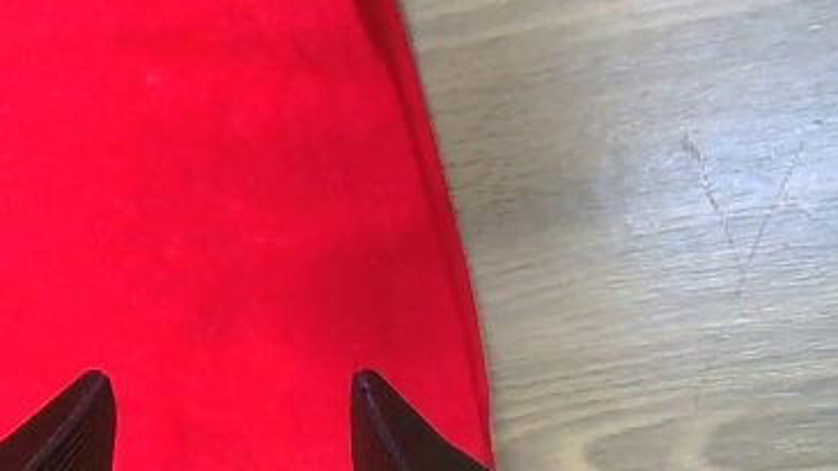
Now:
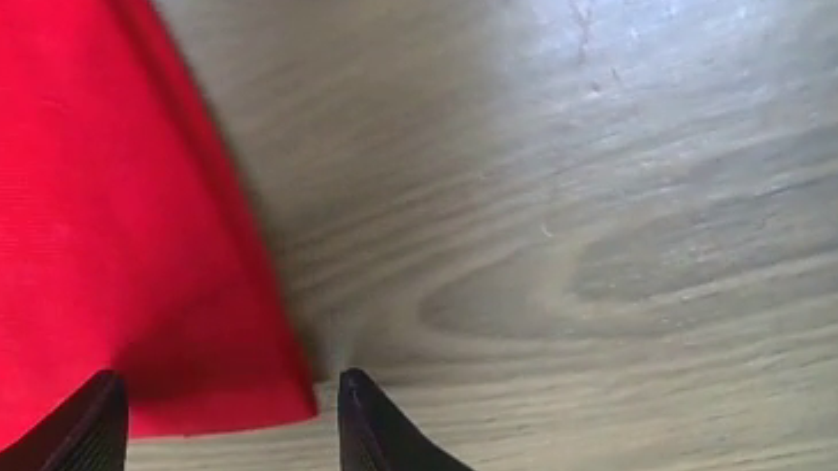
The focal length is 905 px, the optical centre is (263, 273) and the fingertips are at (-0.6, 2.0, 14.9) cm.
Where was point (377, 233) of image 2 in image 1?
[567, 389]
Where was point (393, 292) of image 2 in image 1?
[571, 434]
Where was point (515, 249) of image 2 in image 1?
[667, 418]
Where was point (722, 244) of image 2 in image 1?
[821, 441]
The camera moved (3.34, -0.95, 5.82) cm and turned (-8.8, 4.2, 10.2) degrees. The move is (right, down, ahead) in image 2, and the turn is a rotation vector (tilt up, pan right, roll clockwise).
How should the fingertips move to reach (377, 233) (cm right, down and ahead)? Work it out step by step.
Match in image 1: (567, 389)
Lens distortion: small
Without the rotation = (567, 389) rotated by (8.8, -4.2, -10.2) degrees = (497, 201)
Parallax in x = 497 - 377 = 120 px
Pixels from centre = 497 - 263 = 234 px
Depth = (focal length * move right - pixels from centre * move ahead) / parallax = (905 * 3.34 - 234 * 5.82) / 120 = (3022.7 - 1361.88) / 120 = 1660.82 / 120 = 13.8 cm
Right of the camera = (x - centre x) * depth / focal length = (377 - 263) * 13.8 / 905 = 1.7 cm
Down from the camera = (y - centre y) * depth / focal length = (233 - 273) * 13.8 / 905 = -0.6 cm
Offset = (right, down, depth) - fingertips = (1.7, -0.6, 13.8) - (-0.6, 2.0, 14.9) = (2.3, -2.6, -1.1) cm
If I closed now, would that point be between the fingertips? no
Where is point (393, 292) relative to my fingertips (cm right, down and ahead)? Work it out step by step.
Match in image 1: (571, 434)
Lens distortion: small
Without the rotation = (571, 434) rotated by (8.8, -4.2, -10.2) degrees = (507, 243)
Parallax in x = 507 - 393 = 114 px
Pixels from centre = 507 - 263 = 244 px
Depth = (focal length * move right - pixels from centre * move ahead) / parallax = (905 * 3.34 - 244 * 5.82) / 114 = (3022.7 - 1420.08) / 114 = 1602.62 / 114 = 14.1 cm
Right of the camera = (x - centre x) * depth / focal length = (393 - 263) * 14.1 / 905 = 2.0 cm
Down from the camera = (y - centre y) * depth / focal length = (292 - 273) * 14.1 / 905 = 0.3 cm
Offset = (right, down, depth) - fingertips = (2.0, 0.3, 14.1) - (-0.6, 2.0, 14.9) = (2.6, -1.7, -0.8) cm
If I closed now, would that point be between the fingertips? maybe
